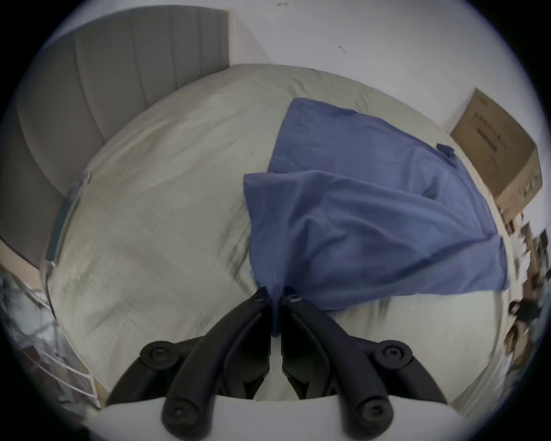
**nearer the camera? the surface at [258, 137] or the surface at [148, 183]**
Of the surface at [148, 183] and the surface at [258, 137], the one nearer the lens is the surface at [148, 183].

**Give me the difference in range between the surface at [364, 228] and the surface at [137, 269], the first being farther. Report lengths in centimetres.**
The depth of the surface at [364, 228] minus the depth of the surface at [137, 269] comes out to 4.0 cm.

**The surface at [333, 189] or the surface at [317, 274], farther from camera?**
Measured from the camera, the farther of the surface at [333, 189] and the surface at [317, 274] is the surface at [333, 189].

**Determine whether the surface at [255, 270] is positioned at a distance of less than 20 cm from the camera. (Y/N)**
Y

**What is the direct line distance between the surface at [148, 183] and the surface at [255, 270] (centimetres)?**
A string stretched from the surface at [148, 183] to the surface at [255, 270] would measure 14.6 cm.

